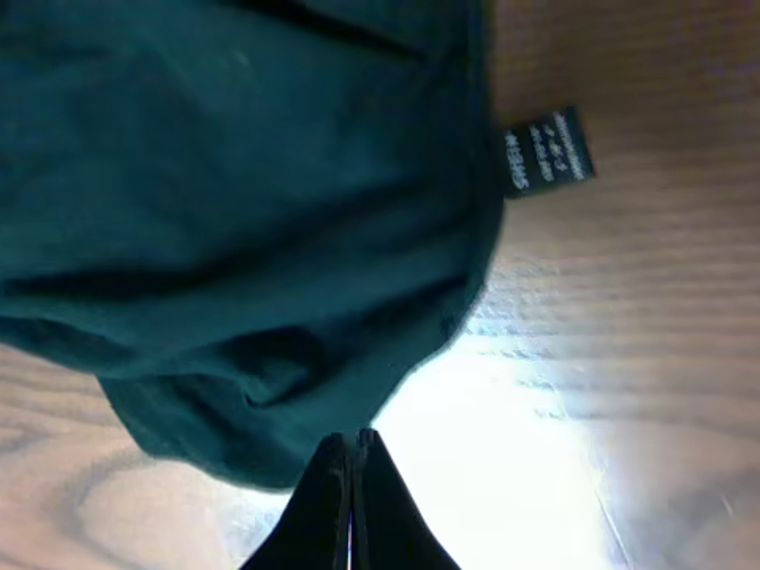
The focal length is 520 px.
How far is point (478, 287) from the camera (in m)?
0.160
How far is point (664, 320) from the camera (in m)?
0.148
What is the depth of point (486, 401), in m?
0.167
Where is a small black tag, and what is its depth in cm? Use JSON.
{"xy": [547, 152], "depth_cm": 14.7}
